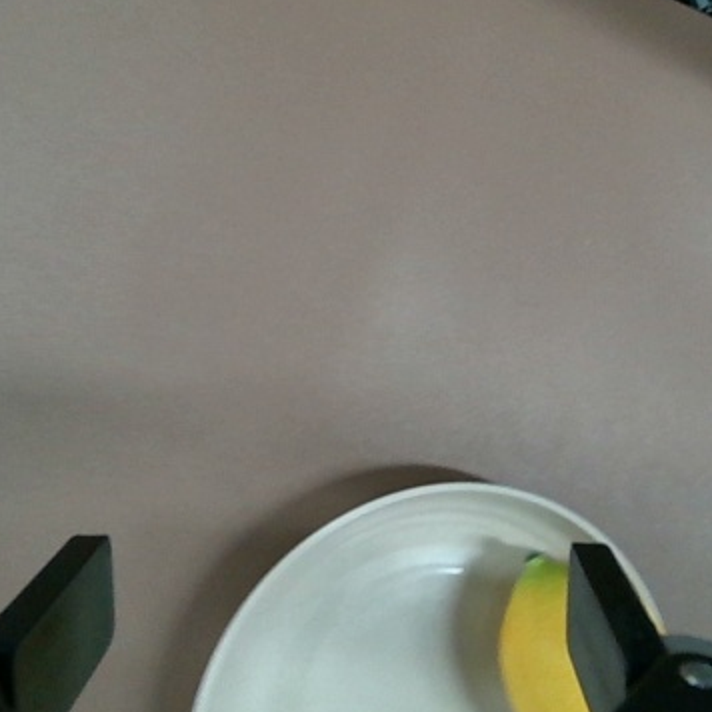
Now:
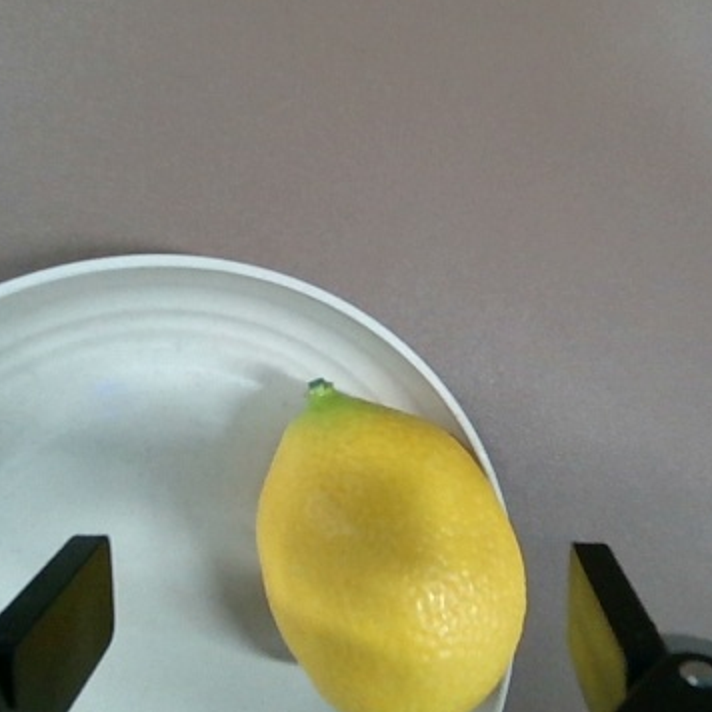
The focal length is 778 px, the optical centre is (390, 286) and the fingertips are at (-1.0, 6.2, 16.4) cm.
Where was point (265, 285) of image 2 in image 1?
[491, 490]
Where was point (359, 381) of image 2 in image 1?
[552, 543]
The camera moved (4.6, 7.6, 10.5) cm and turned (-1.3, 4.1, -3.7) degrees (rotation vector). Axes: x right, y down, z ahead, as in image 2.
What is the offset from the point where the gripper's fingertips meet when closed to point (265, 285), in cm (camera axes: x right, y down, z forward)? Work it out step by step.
Same point in image 1: (491, 490)
Lens distortion: small
Corrected for the turn = (491, 490) rotated by (1.3, -4.1, 3.7) degrees = (422, 474)
Shift in y = 474 - 285 = 189 px
Pixels from centre = 474 - 286 = 188 px
Depth = (focal length * move down - pixels from centre * move ahead) / shift = (778 * 7.6 - 188 * 10.5) / 189 = (5912.8 - 1974) / 189 = 3938.8 / 189 = 20.8 cm
Right of the camera = (x - centre x) * depth / focal length = (265 - 390) * 20.8 / 778 = -3.3 cm
Down from the camera = (y - centre y) * depth / focal length = (285 - 286) * 20.8 / 778 = 0.0 cm
From the fingertips = (right, down, depth) - fingertips = (-3.3, 0.0, 20.8) - (-1.0, 6.2, 16.4) = (-2.3, -6.2, 4.4) cm
Would closing now pinch that exact spot? no
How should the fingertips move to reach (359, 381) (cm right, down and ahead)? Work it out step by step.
Same point in image 1: (552, 543)
Lens distortion: small
Corrected for the turn = (552, 543) rotated by (1.3, -4.1, 3.7) degrees = (478, 529)
Shift in y = 529 - 381 = 148 px
Pixels from centre = 529 - 286 = 243 px
Depth = (focal length * move down - pixels from centre * move ahead) / shift = (778 * 7.6 - 243 * 10.5) / 148 = (5912.8 - 2551.5) / 148 = 3361.3 / 148 = 22.7 cm
Right of the camera = (x - centre x) * depth / focal length = (359 - 390) * 22.7 / 778 = -0.9 cm
Down from the camera = (y - centre y) * depth / focal length = (381 - 286) * 22.7 / 778 = 2.8 cm
From the fingertips = (right, down, depth) - fingertips = (-0.9, 2.8, 22.7) - (-1.0, 6.2, 16.4) = (0.1, -3.4, 6.3) cm
Would closing now pinch that exact spot? no
